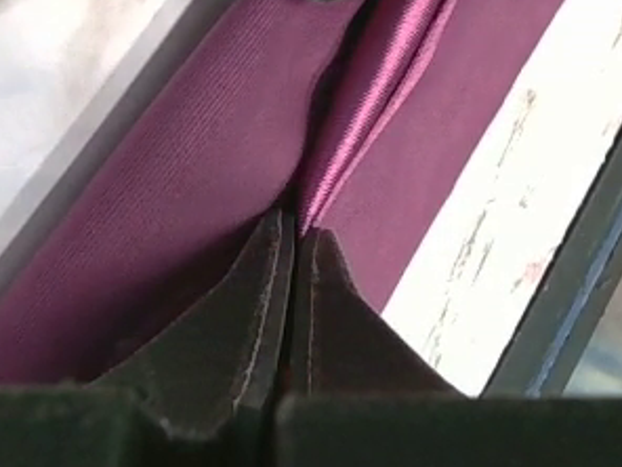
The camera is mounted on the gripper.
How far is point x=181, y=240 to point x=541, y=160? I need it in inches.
7.3 inches or so.
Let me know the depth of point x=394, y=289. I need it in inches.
Maybe 8.5 inches.
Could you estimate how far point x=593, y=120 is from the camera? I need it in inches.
Looks like 12.8 inches.
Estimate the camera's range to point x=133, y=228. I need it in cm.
That's 12.9 centimetres.
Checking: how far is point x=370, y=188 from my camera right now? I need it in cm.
The camera is 18.0 centimetres from point x=370, y=188.
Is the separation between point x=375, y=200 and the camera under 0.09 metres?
No
